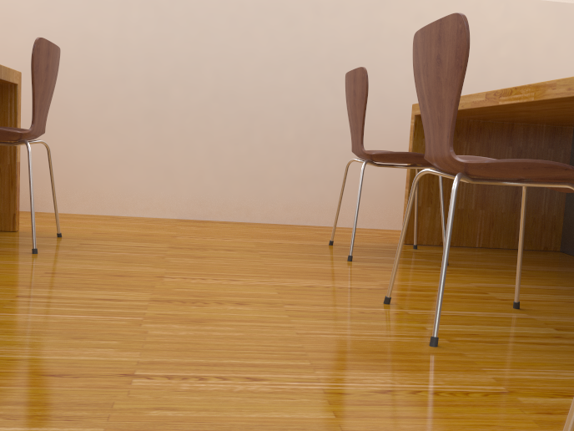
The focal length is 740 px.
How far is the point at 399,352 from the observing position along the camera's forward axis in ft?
4.85

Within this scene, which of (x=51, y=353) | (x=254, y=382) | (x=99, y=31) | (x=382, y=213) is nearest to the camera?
(x=254, y=382)

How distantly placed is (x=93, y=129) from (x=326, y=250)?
55.8 inches

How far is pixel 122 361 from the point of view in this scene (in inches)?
51.6

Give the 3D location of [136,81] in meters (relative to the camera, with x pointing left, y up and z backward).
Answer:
(0.72, 0.64, -3.60)

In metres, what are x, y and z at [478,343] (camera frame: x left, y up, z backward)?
(-0.41, -0.28, -1.58)

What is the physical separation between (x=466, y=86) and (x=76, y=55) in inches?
75.9

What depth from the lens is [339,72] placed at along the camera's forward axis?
3.70 metres

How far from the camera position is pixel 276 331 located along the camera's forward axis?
1.59 metres

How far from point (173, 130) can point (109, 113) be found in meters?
0.31

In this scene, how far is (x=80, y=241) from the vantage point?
2718 mm

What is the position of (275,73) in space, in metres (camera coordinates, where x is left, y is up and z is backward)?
(0.05, 0.70, -3.67)

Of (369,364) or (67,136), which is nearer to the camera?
(369,364)

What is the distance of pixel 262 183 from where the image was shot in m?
3.72

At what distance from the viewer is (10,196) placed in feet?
9.34

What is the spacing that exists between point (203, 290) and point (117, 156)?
182cm

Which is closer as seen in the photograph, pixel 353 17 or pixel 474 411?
pixel 474 411

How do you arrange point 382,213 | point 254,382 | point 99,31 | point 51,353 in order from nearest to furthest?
point 254,382
point 51,353
point 99,31
point 382,213

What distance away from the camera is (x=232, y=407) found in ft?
3.65

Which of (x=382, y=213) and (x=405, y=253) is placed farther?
(x=382, y=213)

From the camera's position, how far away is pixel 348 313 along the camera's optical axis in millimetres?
1798

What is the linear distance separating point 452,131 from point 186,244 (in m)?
1.45

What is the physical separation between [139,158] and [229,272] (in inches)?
60.8
